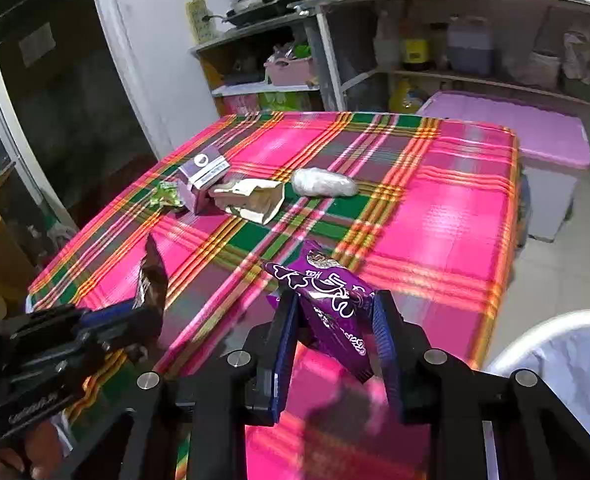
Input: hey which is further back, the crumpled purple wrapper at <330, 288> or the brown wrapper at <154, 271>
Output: the brown wrapper
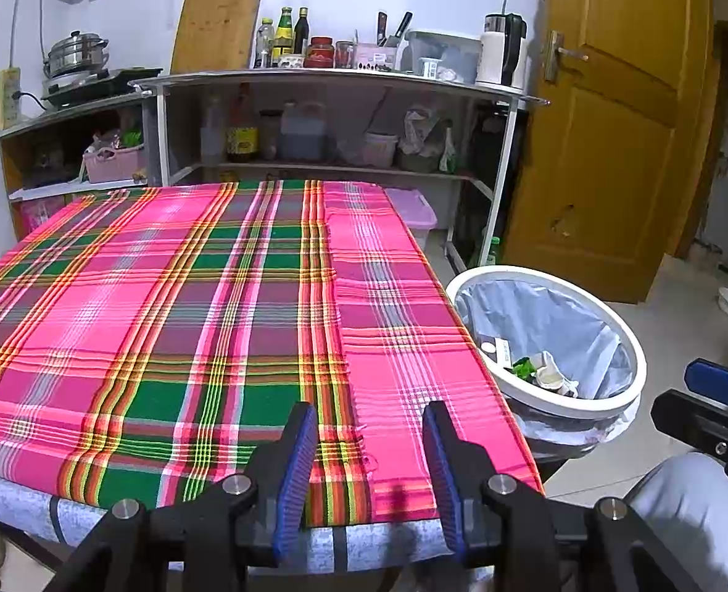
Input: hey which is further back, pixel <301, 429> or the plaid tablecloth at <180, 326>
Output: the plaid tablecloth at <180, 326>
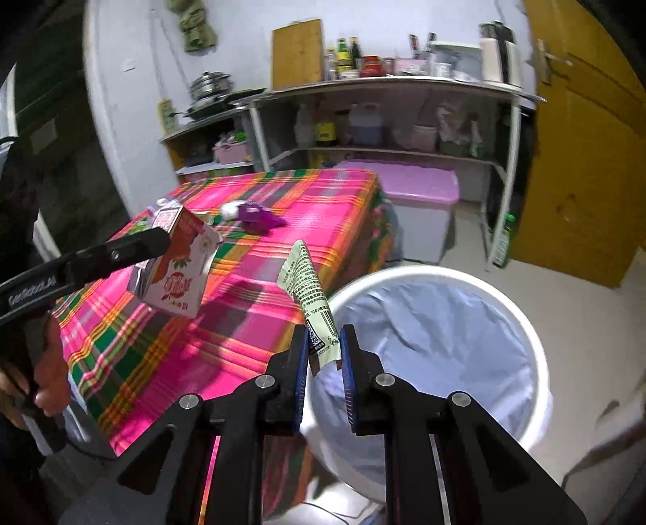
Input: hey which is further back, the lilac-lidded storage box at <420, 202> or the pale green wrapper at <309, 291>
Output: the lilac-lidded storage box
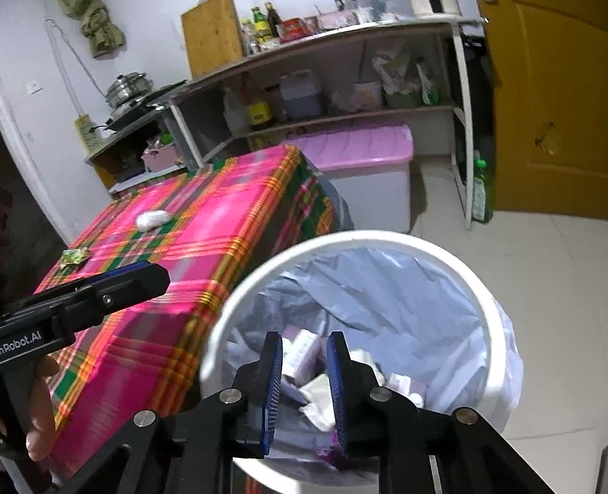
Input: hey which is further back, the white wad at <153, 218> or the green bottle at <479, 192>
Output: the green bottle
